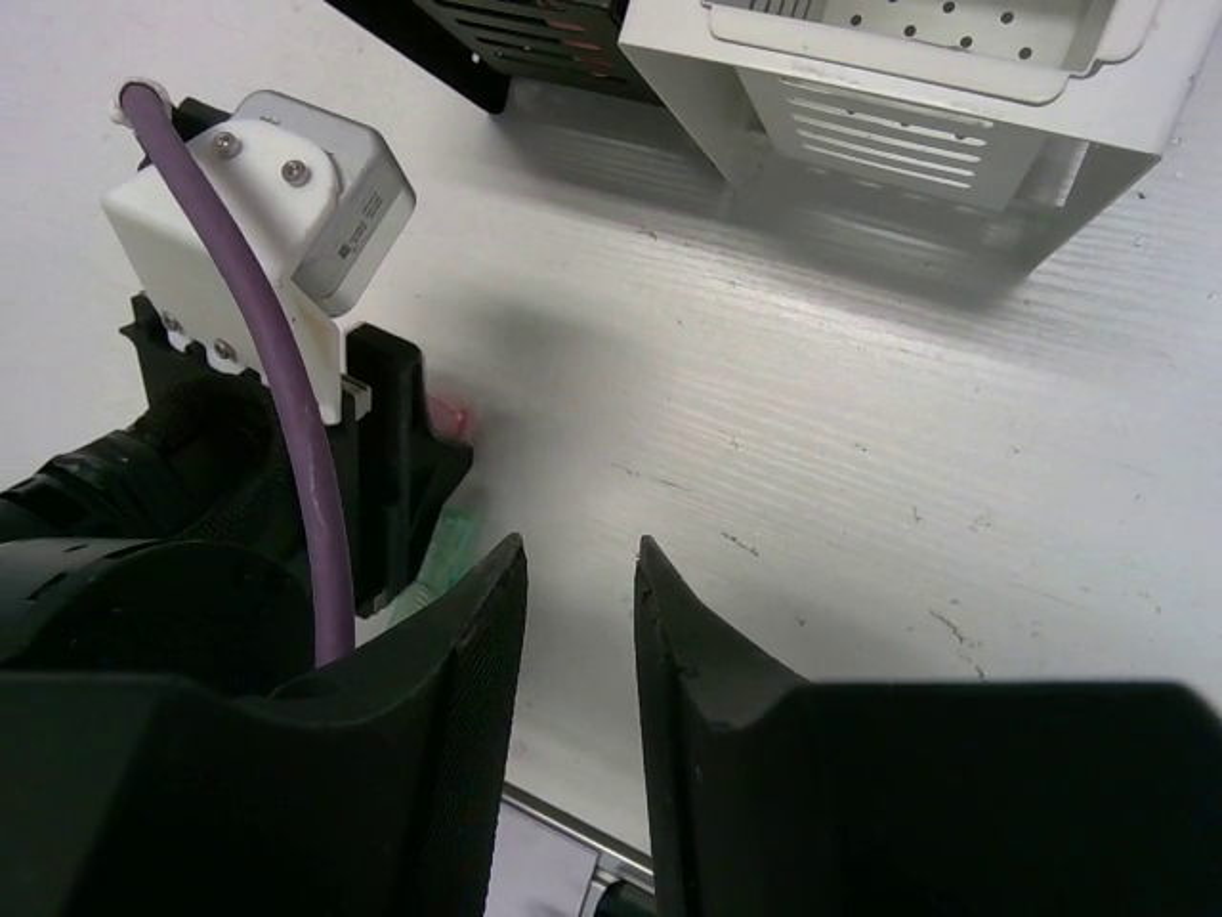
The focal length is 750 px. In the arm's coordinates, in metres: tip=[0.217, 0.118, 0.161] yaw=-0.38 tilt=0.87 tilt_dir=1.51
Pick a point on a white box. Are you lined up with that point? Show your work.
White box: at (965, 109)
Spot straight below the gripper: (733, 486)
Gap right in the picture: about 0.069 m
Gap up in the picture: about 0.084 m
Picture right, in the arm's axes = (cos(yaw), sin(yaw)) = (cos(-0.38), sin(-0.38)) = (0.929, -0.371)
Picture up, in the arm's axes = (-sin(yaw), cos(yaw)) = (0.371, 0.929)
Move = gap right * picture right + gap up * picture up = 0.069 * (0.929, -0.371) + 0.084 * (0.371, 0.929) = (0.095, 0.052) m
New position = tip + move = (0.217, 0.118) + (0.095, 0.052) = (0.312, 0.170) m
Distance to move = sqrt(0.095^2 + 0.052^2) = 0.108 m
Lined up (within 0.02 m)? 0.108 >= 0.02, so no
